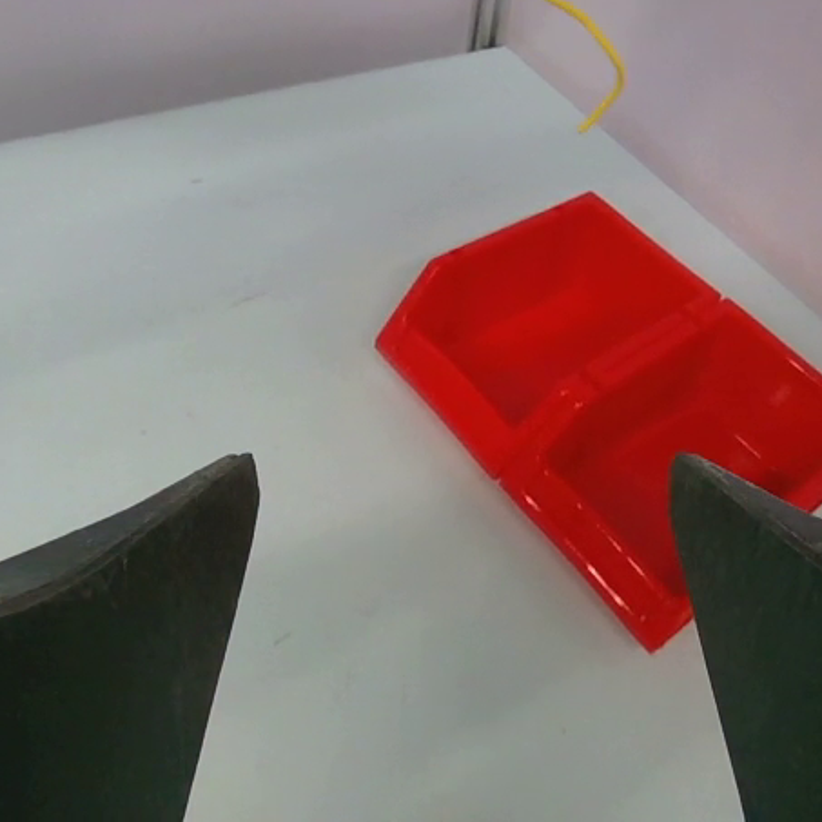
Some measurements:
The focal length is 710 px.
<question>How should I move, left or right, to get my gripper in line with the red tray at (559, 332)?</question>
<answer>Right</answer>
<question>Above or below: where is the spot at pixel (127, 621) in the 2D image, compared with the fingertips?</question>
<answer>Below</answer>
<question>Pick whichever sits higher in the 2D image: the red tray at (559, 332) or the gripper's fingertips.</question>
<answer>The red tray at (559, 332)</answer>
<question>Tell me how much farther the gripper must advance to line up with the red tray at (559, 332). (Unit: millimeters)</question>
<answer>About 272 millimeters</answer>
